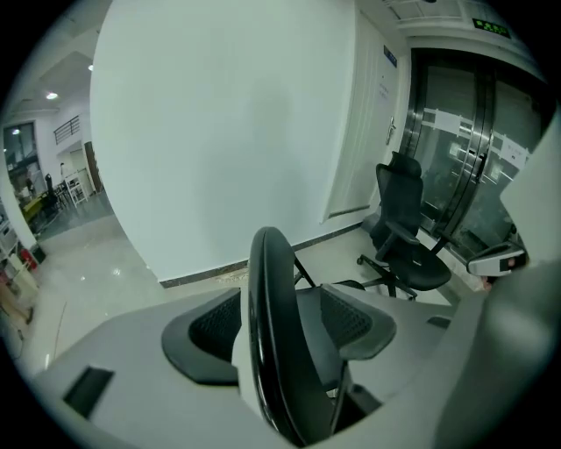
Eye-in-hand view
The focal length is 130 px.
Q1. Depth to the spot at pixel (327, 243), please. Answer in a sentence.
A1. The estimated depth of the spot at pixel (327, 243) from the camera is 142.0 cm.

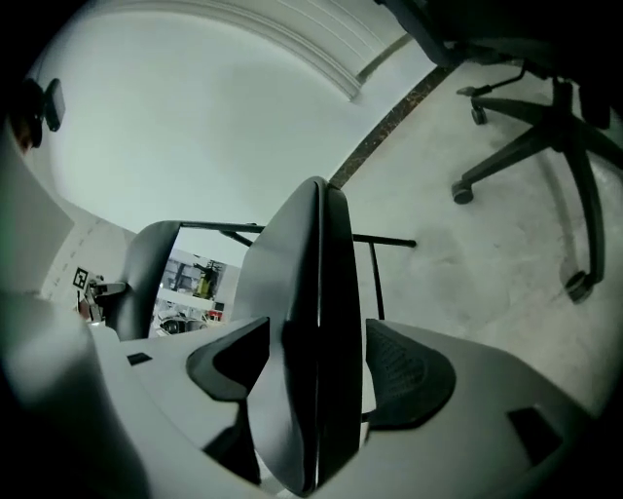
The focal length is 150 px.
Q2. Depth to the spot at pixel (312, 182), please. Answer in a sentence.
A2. The estimated depth of the spot at pixel (312, 182) from the camera is 15.4 cm.

